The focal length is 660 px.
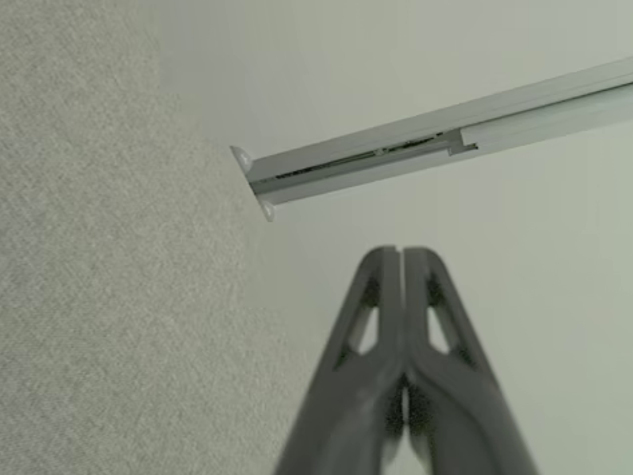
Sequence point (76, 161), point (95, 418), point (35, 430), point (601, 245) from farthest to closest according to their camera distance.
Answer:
1. point (601, 245)
2. point (76, 161)
3. point (95, 418)
4. point (35, 430)

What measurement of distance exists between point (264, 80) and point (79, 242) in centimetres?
51.3

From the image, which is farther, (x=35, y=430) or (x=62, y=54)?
(x=62, y=54)

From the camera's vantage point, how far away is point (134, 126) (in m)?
0.315

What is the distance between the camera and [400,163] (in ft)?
2.528

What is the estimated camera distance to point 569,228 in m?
0.785

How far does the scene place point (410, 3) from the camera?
0.664m

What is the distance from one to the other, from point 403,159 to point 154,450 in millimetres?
562

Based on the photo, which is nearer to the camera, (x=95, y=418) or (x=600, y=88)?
(x=95, y=418)

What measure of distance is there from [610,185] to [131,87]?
0.608m

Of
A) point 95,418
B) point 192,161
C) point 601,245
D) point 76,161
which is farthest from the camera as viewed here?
point 601,245

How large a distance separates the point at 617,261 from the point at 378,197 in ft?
1.054

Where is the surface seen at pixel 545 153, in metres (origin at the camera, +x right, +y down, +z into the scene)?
(0.267, -0.098, 0.735)

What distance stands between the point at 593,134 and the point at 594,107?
3.4 centimetres

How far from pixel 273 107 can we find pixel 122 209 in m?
0.485

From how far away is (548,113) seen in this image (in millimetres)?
708

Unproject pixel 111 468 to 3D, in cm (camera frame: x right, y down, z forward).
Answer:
(-6.8, 7.8, 23.6)

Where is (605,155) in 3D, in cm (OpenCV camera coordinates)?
(33.7, -9.5, 72.6)

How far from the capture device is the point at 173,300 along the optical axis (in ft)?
0.985

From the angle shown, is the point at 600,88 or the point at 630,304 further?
the point at 630,304

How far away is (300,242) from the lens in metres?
0.847

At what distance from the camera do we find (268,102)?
747mm

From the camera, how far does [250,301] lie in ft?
1.255
